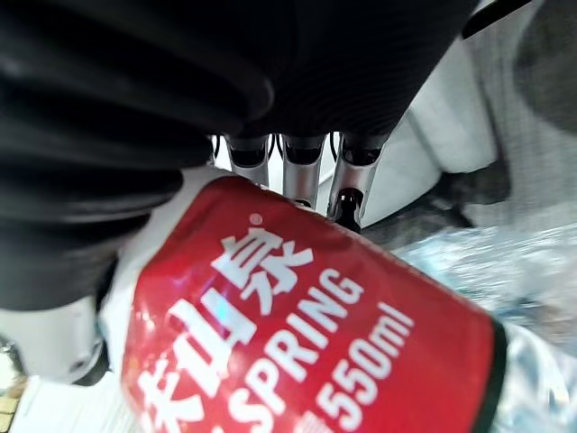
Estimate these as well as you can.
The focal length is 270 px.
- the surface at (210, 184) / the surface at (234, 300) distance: 0.04 m
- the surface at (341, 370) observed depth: 0.06 m
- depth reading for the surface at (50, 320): 0.06 m
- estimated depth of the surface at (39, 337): 0.07 m
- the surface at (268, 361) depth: 0.06 m
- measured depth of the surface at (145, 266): 0.07 m
